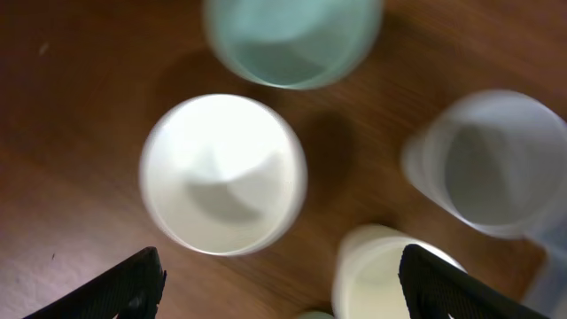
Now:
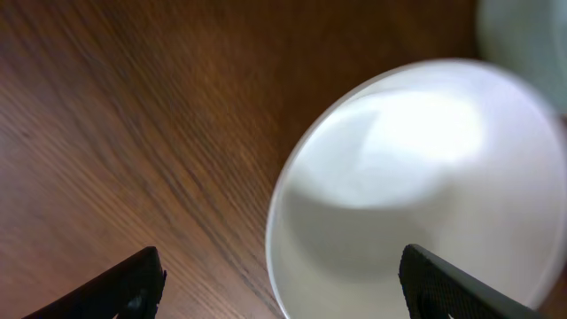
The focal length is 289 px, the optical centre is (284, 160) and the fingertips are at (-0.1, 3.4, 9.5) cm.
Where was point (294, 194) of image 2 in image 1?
[192, 186]
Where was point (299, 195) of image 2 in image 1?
[194, 185]
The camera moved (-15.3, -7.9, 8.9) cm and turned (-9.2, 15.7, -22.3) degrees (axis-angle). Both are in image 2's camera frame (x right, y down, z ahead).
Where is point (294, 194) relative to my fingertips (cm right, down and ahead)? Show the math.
In image 1: (192, 186)
Lens distortion: small
Without the rotation = (192, 186) rotated by (9.2, -15.7, 22.3) degrees = (100, 81)
Parallax in x = 100 − 294 = -194 px
Pixels from centre = 100 − 284 = -184 px
Depth = (focal length × move right − pixels from centre × move ahead) / parallax = (289 × (-15.3) − (-184) × 8.9) / (-194) = (-4421.7 − (-1637.6)) / (-194) = -2784.1 / (-194) = 14.4 cm
Right of the camera = (x − centre x) × depth / focal length = (294 − 284) × 14.4 / 289 = 0.5 cm
Down from the camera = (y − centre y) × depth / focal length = (194 − 160) × 14.4 / 289 = 1.7 cm
From the fingertips = (right, down, depth) − fingertips = (0.5, 1.7, 14.4) − (-0.1, 3.4, 9.5) = (0.6, -1.7, 4.9) cm
Between the fingers? no
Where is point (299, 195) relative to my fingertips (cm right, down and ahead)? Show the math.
In image 1: (194, 185)
Lens distortion: small
Without the rotation = (194, 185) rotated by (9.2, -15.7, 22.3) degrees = (103, 81)
Parallax in x = 103 − 299 = -196 px
Pixels from centre = 103 − 284 = -181 px
Depth = (focal length × move right − pixels from centre × move ahead) / parallax = (289 × (-15.3) − (-181) × 8.9) / (-196) = (-4421.7 − (-1610.9)) / (-196) = -2810.8 / (-196) = 14.3 cm
Right of the camera = (x − centre x) × depth / focal length = (299 − 284) × 14.3 / 289 = 0.7 cm
Down from the camera = (y − centre y) × depth / focal length = (195 − 160) × 14.3 / 289 = 1.7 cm
From the fingertips = (right, down, depth) − fingertips = (0.7, 1.7, 14.3) − (-0.1, 3.4, 9.5) = (0.8, -1.7, 4.8) cm
Between the fingers? no
